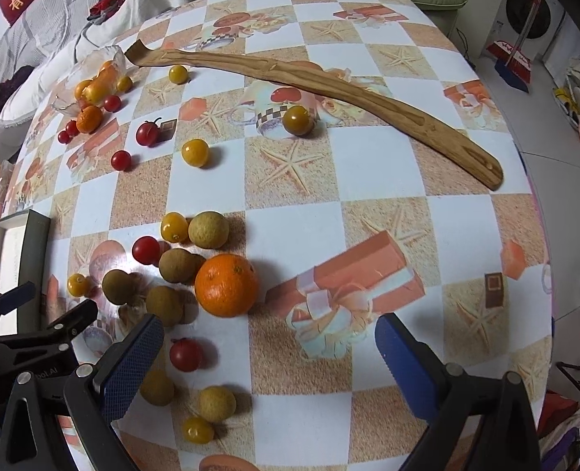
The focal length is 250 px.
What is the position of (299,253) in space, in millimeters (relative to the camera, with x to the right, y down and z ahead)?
(6, 12, 164)

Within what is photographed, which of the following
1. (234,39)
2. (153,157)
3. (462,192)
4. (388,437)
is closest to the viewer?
(388,437)

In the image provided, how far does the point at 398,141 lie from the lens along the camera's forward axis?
177 millimetres

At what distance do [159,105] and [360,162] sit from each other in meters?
0.21

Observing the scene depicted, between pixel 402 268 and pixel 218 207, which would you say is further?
pixel 218 207

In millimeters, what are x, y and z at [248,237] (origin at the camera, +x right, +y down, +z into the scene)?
(-28, 1, 170)

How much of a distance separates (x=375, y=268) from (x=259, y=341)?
8.8 cm

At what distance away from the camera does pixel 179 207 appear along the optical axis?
0.18 m

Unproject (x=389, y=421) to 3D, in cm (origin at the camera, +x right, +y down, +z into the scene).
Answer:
(7.1, 12.4, 12.8)

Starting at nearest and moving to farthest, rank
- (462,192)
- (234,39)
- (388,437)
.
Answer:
(388,437)
(462,192)
(234,39)

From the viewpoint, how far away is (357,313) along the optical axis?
150mm

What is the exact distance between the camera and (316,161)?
0.587ft

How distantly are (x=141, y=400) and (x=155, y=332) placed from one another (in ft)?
0.39

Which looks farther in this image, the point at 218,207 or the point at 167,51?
the point at 167,51

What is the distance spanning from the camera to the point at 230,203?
178mm

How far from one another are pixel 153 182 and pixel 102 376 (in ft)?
0.57

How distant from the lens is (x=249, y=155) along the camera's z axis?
18.6 centimetres

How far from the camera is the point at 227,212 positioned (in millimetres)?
176

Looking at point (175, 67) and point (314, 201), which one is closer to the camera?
point (314, 201)

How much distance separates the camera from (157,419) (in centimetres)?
14.0

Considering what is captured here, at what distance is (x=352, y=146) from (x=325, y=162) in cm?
2.6

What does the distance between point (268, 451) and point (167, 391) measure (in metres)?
0.08

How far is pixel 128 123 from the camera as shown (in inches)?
8.53
